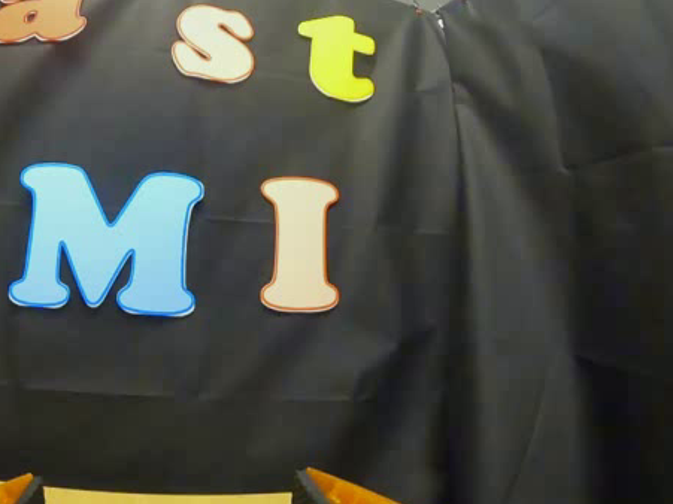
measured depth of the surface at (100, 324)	777 millimetres.
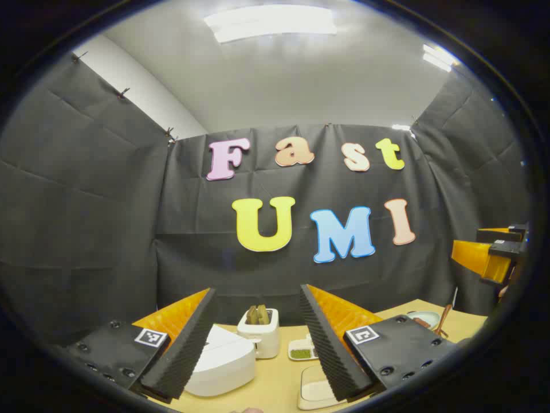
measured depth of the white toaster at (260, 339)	436 millimetres.
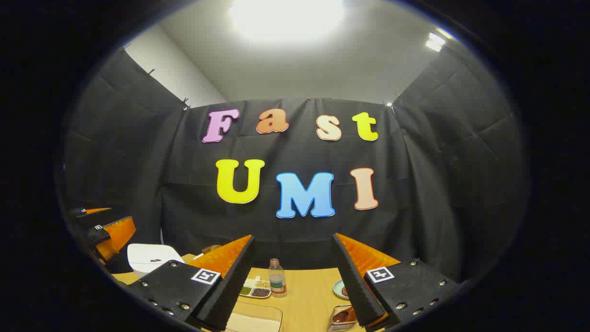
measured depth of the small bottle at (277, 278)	401 millimetres.
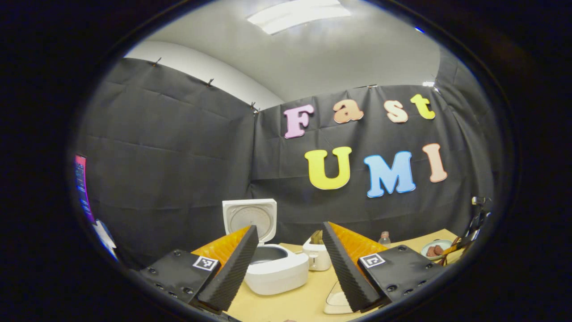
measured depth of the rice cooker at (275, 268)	311 millimetres.
